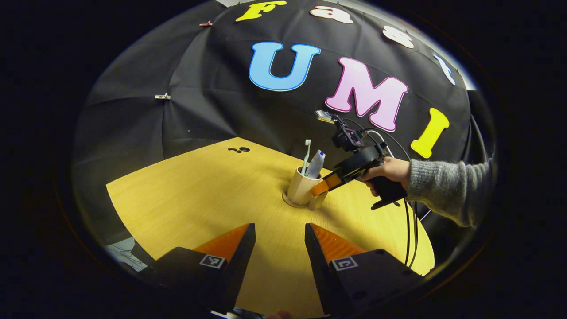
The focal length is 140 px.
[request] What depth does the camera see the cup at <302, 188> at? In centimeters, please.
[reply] ~37.2 cm
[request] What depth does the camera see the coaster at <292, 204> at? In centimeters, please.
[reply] ~39.6 cm
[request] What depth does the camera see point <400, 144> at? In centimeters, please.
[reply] ~51.1 cm
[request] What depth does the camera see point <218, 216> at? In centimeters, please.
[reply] ~27.8 cm
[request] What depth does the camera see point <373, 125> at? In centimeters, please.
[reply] ~52.0 cm
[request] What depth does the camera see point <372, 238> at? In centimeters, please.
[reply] ~31.3 cm
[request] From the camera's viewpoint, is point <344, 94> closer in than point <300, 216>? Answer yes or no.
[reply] no
